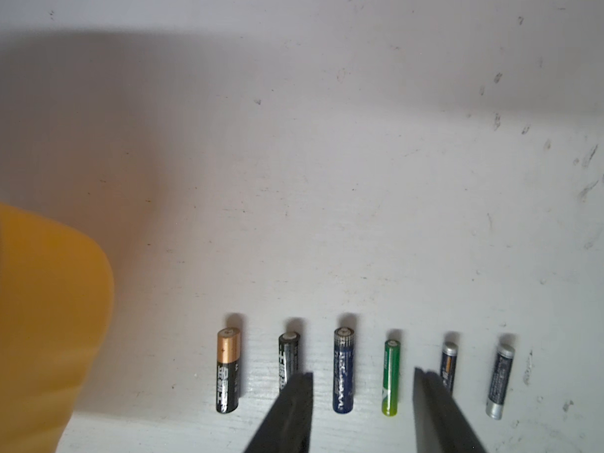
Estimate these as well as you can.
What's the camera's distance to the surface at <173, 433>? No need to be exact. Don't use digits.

Twenty-six centimetres

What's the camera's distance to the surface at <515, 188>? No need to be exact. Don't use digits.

Nineteen centimetres

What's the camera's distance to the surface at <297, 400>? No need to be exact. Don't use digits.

Nine centimetres

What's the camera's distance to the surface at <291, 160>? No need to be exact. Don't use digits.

Twenty-two centimetres

